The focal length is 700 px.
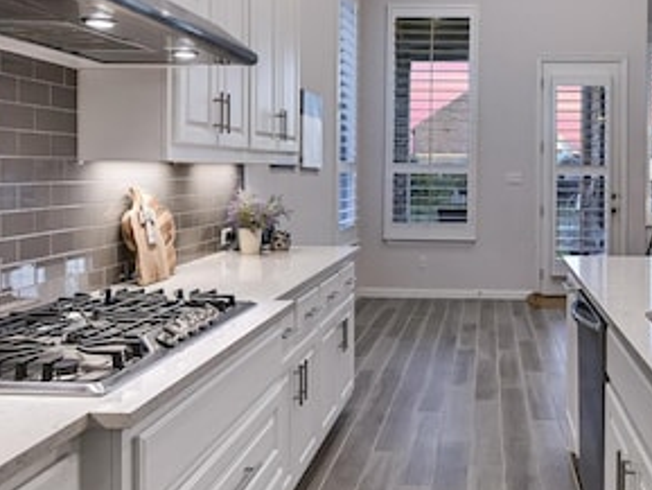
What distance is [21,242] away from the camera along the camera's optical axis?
2.12m

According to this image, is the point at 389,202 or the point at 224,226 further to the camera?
the point at 389,202

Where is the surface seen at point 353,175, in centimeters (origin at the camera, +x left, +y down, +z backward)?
(-28, -66, -662)

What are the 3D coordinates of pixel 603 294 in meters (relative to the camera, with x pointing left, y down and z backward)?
(-0.93, 0.17, -2.23)

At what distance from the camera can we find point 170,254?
2750 millimetres

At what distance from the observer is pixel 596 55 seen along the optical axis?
6.28m

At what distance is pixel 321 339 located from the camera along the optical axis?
10.1 ft

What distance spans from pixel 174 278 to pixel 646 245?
16.9 ft

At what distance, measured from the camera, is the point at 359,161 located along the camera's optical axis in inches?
273

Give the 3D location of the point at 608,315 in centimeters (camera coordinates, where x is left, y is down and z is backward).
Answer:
(-83, 21, -196)

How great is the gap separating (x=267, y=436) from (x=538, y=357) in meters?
2.96

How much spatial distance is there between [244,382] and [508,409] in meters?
2.21

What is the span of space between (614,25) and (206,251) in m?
4.86

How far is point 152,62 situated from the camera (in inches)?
87.0

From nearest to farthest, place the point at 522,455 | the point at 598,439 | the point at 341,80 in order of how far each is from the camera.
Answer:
the point at 598,439 → the point at 522,455 → the point at 341,80

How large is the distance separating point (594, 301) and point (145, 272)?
152cm

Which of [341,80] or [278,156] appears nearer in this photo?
[278,156]

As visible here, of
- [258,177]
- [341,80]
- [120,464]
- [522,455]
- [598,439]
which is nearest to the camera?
[120,464]

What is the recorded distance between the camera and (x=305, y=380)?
2838 mm

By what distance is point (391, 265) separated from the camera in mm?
6993

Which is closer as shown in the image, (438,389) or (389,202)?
(438,389)

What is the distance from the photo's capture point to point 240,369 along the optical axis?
1943 mm

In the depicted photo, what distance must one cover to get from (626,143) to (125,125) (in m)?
5.31
